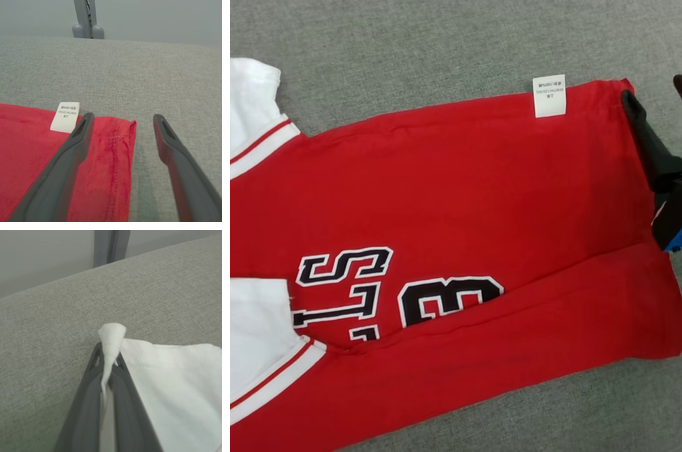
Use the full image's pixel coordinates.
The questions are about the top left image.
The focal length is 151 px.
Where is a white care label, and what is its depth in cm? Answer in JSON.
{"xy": [65, 117], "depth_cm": 15.0}
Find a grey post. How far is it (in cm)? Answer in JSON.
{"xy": [85, 18], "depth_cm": 50.0}
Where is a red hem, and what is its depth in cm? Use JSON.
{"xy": [117, 145], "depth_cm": 14.0}
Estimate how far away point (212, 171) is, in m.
0.139
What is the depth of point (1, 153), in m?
0.132
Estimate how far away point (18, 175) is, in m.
0.122
